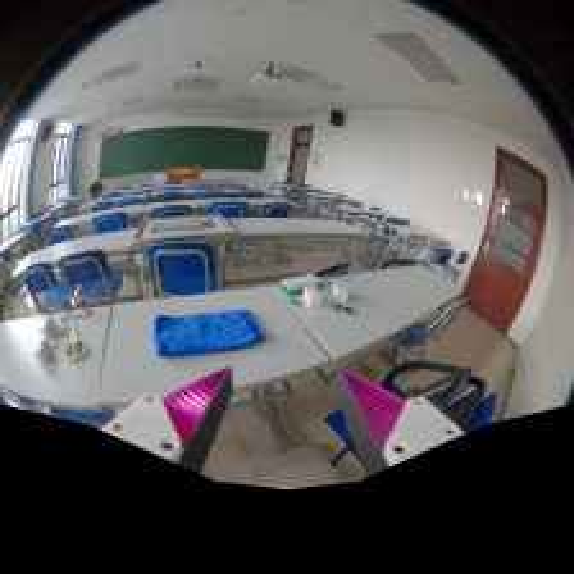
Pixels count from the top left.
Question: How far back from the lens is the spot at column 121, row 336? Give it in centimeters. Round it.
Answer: 49 cm

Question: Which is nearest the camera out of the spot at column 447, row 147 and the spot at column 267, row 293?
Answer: The spot at column 267, row 293

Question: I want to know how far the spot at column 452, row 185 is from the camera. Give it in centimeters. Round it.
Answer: 268 cm

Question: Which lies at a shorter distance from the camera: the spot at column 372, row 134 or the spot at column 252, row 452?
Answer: The spot at column 252, row 452

